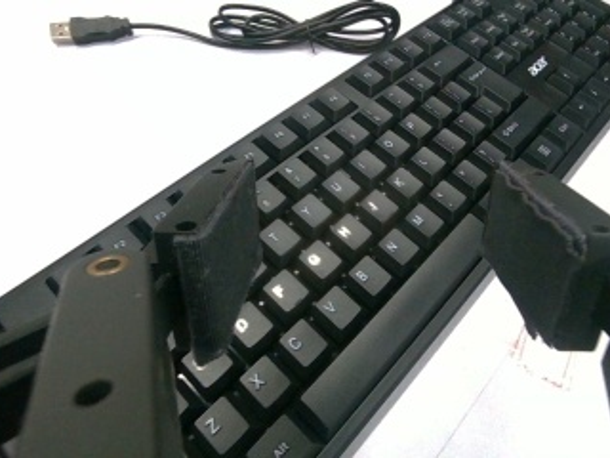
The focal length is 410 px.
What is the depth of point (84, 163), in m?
0.205
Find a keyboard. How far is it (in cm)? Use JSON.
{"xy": [506, 81], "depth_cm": 23.9}
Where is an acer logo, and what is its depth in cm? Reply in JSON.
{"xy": [540, 63], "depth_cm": 25.8}
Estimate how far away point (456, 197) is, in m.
0.191
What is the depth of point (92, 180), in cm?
20.0
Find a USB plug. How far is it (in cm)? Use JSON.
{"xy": [84, 31], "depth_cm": 24.9}
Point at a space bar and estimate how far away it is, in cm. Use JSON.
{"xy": [332, 397], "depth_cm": 14.4}
